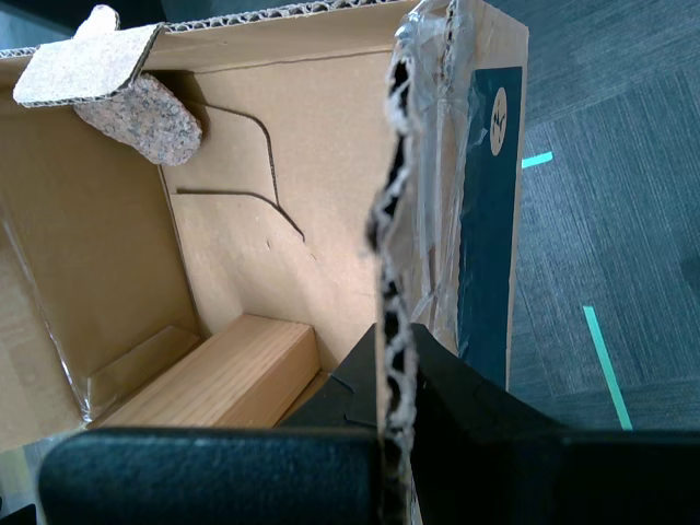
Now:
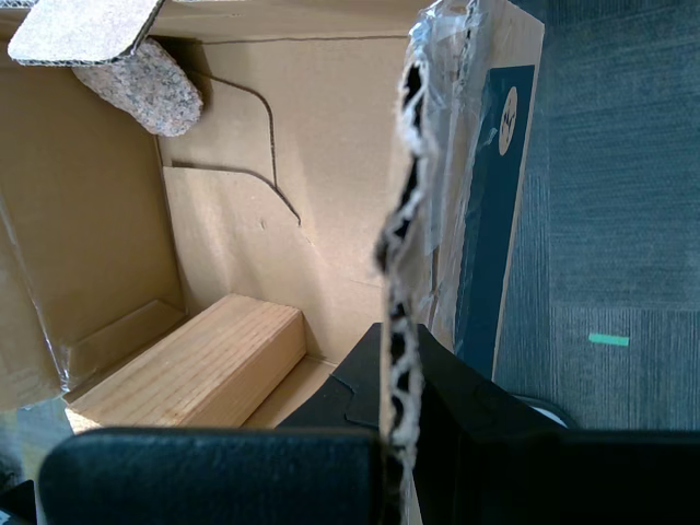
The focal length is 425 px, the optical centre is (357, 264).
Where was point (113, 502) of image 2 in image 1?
on the gripper
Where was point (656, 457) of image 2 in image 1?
on the gripper
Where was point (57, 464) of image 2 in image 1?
on the gripper
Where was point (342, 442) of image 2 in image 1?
on the gripper
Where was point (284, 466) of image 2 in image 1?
on the gripper
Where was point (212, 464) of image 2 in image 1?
on the gripper
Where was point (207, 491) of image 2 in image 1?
on the gripper
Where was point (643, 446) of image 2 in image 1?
on the gripper
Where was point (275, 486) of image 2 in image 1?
on the gripper
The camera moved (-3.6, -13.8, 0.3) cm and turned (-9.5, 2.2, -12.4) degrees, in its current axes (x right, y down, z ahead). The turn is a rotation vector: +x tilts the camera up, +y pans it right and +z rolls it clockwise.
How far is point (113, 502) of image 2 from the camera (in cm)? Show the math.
Same point in image 1: it moves with the camera, so can't triangulate
Depth by eye ≈ 3.6 cm
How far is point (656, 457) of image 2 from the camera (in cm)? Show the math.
Same point in image 1: it moves with the camera, so can't triangulate
Depth by eye ≈ 3.5 cm
